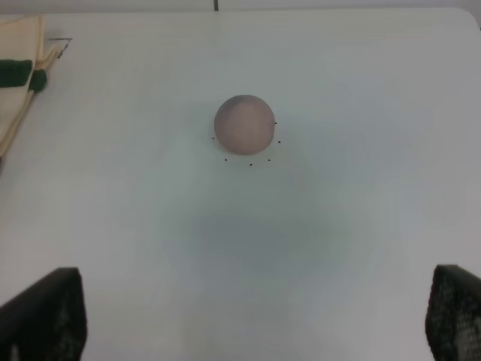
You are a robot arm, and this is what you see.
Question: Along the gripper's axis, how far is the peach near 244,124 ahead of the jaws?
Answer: ~335 mm

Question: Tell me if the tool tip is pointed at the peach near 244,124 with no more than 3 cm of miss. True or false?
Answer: false

